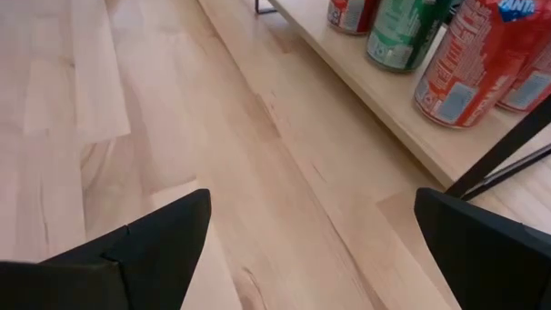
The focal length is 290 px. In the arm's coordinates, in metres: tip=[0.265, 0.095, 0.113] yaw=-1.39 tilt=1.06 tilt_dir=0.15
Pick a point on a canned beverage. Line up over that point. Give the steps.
Canned beverage: at (544, 74)
Going straight down, the gripper lands at: (290, 293)
Gap right in the image ≈ 0.217 m
Gap up in the image ≈ 0.162 m
Image right, in the arm's axes = (cos(yaw), sin(yaw)) = (cos(-1.39), sin(-1.39)) = (0.180, -0.984)
Image up, in the arm's axes = (-sin(yaw), cos(yaw)) = (0.984, 0.180)
Move = gap right * image right + gap up * image up = 0.217 * (0.180, -0.984) + 0.162 * (0.984, 0.180) = (0.198, -0.184) m
New position = tip + move = (0.265, 0.095) + (0.198, -0.184) = (0.463, -0.089) m
Distance to move = sqrt(0.198^2 + (-0.184)^2) = 0.270 m
Lined up before the move (within 0.02 m)? 0.270 >= 0.02, so no
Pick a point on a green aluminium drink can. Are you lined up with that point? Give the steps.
Green aluminium drink can: at (413, 10)
Going straight down, the gripper lands at: (290, 293)
Gap right in the image ≈ 0.101 m
Gap up in the image ≈ 0.210 m
Image right, in the arm's axes = (cos(yaw), sin(yaw)) = (cos(-1.39), sin(-1.39)) = (0.180, -0.984)
Image up, in the arm's axes = (-sin(yaw), cos(yaw)) = (0.984, 0.180)
Move = gap right * image right + gap up * image up = 0.101 * (0.180, -0.984) + 0.210 * (0.984, 0.180) = (0.225, -0.062) m
New position = tip + move = (0.265, 0.095) + (0.225, -0.062) = (0.490, 0.033) m
Distance to move = sqrt(0.225^2 + (-0.062)^2) = 0.233 m
Lined up (within 0.02 m)? 0.233 >= 0.02, so no
